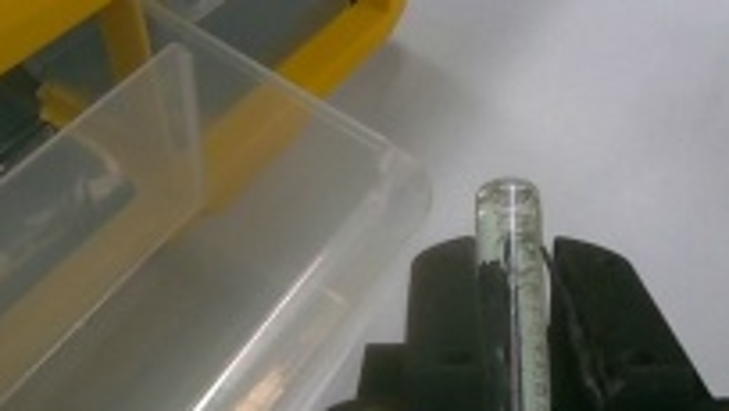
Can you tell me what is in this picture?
Black gripper jaws are around a clear, round-ended cylinder, next to a see-through plastic drawer with yellow parts behind it on a pale surface.

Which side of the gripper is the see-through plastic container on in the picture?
The container is to the left of the gripper.

Find the distance between the point located at <505, 298> and the camera.
about 9.0 cm

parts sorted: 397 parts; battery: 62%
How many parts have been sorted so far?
So far, 397 parts have been sorted.

How long would a straight line from the point located at <505, 298> to point <23, 237> be?
about 14.6 cm

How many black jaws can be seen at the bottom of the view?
Two jaws

How far does the camera sit from point <720, 309>?
about 29.7 cm

